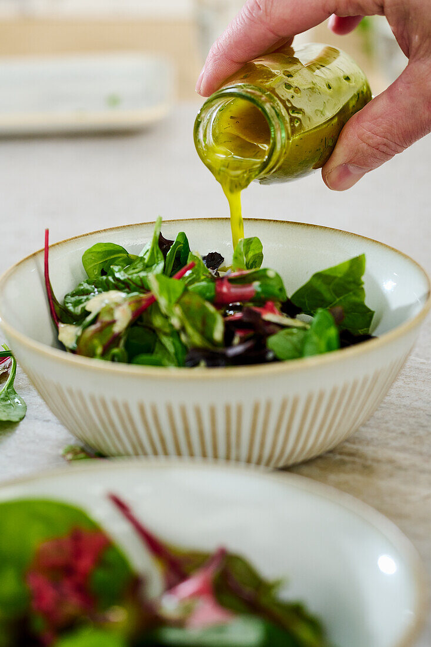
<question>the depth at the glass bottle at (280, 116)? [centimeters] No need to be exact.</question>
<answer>41 cm</answer>
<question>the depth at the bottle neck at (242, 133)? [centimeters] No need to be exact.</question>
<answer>45 cm</answer>
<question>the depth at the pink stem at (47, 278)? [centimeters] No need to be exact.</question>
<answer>41 cm</answer>
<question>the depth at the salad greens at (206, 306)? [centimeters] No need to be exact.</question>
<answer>37 cm</answer>
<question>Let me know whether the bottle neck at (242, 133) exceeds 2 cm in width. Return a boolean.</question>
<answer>True</answer>
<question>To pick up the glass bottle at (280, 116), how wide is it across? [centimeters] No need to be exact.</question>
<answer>5 cm</answer>
